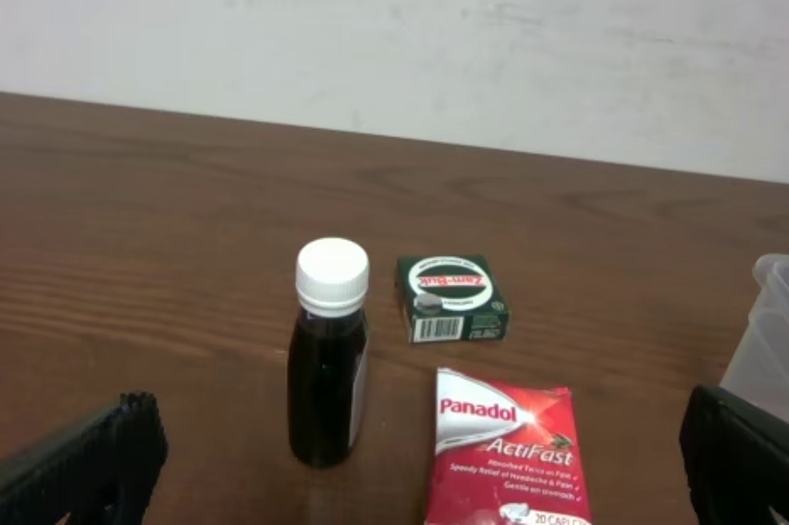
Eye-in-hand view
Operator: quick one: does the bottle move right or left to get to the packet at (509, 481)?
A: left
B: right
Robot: B
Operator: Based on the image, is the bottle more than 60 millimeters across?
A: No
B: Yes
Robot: A
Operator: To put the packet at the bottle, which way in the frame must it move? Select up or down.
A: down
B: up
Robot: B
